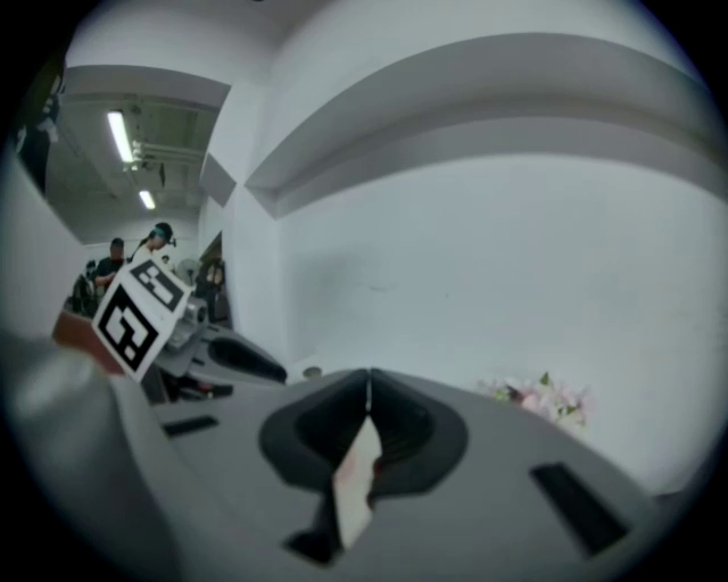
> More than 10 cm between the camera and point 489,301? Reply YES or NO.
YES
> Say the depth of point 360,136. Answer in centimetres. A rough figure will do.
40 cm
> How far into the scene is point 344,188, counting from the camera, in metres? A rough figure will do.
0.47 m
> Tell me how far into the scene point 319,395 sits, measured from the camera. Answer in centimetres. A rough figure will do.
7 cm
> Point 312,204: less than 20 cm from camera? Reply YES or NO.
NO
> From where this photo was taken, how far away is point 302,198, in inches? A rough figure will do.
24 in
